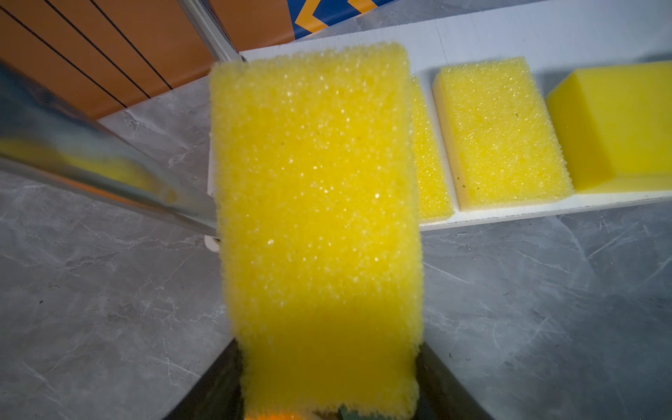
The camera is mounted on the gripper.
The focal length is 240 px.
How long is the yellow sponge located at (505, 153) in reality?
Answer: 4.4 inches
Estimate the distance between the camera and the yellow sponge located at (505, 153).
Answer: 6.8 inches
